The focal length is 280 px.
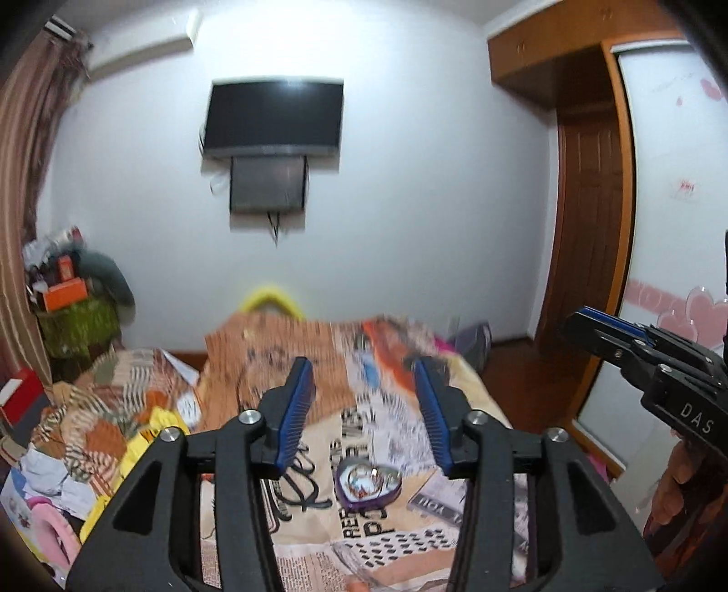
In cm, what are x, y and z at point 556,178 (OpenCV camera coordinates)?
(156.0, -93.6, 173.7)

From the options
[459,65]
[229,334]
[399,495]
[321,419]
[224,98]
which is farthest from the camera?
[459,65]

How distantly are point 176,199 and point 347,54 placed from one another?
129.3 cm

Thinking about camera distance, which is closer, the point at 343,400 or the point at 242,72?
the point at 343,400

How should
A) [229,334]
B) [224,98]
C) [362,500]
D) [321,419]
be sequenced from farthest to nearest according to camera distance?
[224,98] > [229,334] > [321,419] > [362,500]

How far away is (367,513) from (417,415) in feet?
1.039

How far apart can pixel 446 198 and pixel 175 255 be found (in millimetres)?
1653

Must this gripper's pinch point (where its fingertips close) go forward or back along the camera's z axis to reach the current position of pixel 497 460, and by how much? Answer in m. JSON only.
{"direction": "back", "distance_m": 0.071}

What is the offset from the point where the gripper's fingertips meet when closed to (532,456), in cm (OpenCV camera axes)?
(5.1, 1.5, -6.8)

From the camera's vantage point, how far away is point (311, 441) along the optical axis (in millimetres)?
470

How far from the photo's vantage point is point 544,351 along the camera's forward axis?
1962 millimetres

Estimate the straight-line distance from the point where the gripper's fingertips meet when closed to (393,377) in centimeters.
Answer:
69.9

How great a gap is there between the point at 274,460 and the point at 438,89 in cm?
196.0

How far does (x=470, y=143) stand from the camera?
1555 millimetres

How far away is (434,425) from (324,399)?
61.4cm

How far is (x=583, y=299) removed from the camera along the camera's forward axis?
1.589 m

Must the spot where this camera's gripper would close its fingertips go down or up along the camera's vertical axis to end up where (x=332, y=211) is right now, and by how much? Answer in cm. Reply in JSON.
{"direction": "up", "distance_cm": 48.6}

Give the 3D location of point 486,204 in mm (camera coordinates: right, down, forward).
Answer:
(830, -608, 1711)

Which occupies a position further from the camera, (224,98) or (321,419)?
(224,98)

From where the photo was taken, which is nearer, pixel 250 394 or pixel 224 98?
pixel 250 394

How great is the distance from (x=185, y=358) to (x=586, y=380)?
69.30 inches

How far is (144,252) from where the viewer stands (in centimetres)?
123.4

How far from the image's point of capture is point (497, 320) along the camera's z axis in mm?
2050

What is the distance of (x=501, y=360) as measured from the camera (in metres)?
1.933

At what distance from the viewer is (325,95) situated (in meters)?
1.207

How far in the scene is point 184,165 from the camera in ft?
3.866

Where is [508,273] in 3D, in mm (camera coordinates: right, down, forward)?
(1101, -150, 1935)
